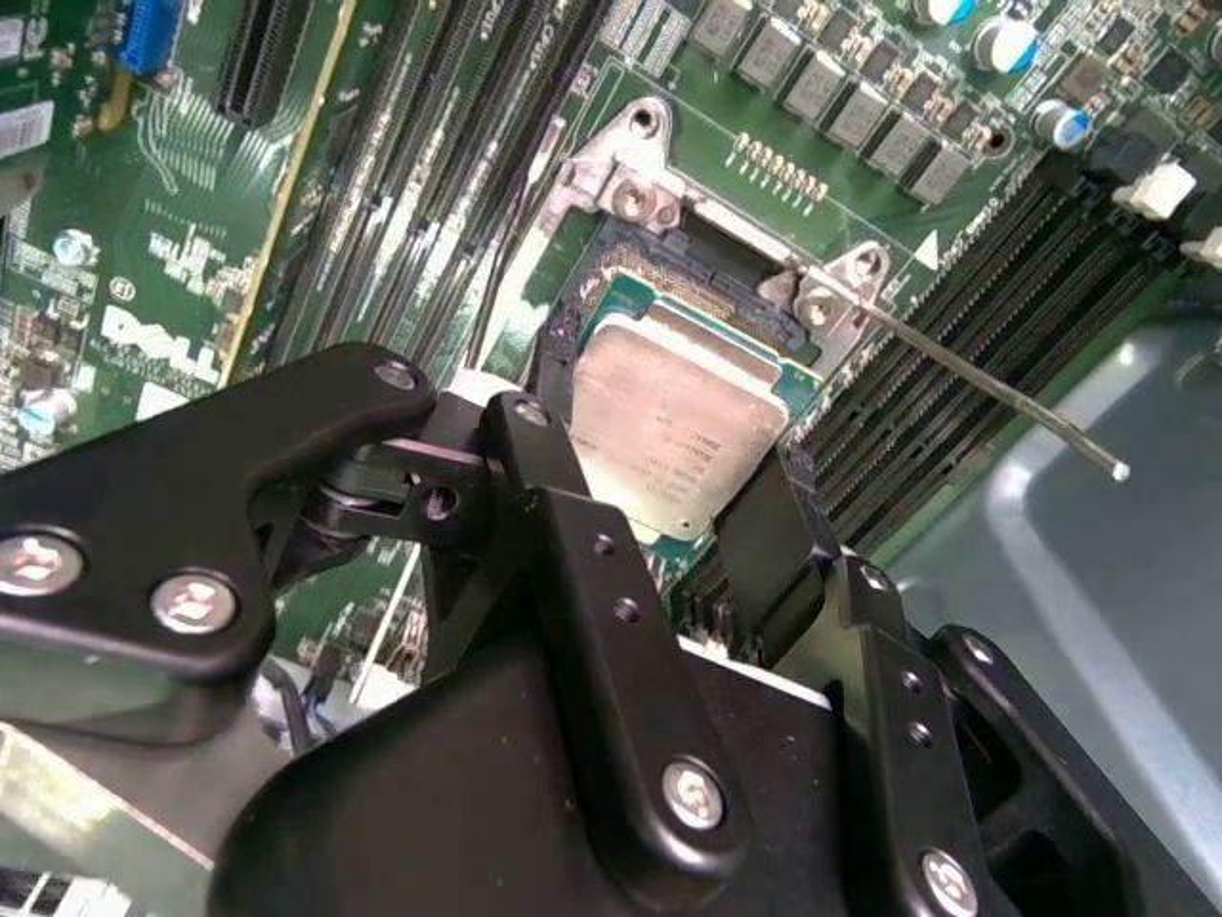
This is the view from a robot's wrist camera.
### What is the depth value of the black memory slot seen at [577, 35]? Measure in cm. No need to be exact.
~14 cm

